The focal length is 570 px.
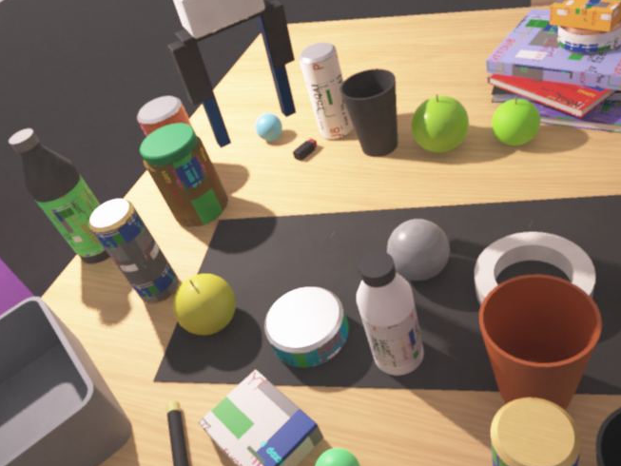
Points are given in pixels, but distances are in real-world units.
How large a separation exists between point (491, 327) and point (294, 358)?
0.653 ft

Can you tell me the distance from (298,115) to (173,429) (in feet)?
1.837

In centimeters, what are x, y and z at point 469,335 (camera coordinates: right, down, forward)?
(15.9, 10.2, 56.7)

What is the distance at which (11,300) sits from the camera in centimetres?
139.9

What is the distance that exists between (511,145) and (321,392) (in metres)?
0.416

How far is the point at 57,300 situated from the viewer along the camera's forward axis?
767mm

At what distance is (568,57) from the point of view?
2.540 ft

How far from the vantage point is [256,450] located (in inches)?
19.86

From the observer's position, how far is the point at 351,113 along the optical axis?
0.773 m

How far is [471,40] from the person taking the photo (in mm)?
983

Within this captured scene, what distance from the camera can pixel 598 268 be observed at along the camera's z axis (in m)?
0.585

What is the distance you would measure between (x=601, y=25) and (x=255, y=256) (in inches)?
20.74

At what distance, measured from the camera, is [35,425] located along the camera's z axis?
0.621 metres

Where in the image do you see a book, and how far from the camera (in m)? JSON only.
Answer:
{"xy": [609, 69], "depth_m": 0.732}

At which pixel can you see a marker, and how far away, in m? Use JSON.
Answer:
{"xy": [179, 456], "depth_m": 0.538}

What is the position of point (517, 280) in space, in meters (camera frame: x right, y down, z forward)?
(0.172, 0.039, 0.472)

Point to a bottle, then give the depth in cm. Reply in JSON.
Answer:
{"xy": [389, 315], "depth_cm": 49.2}
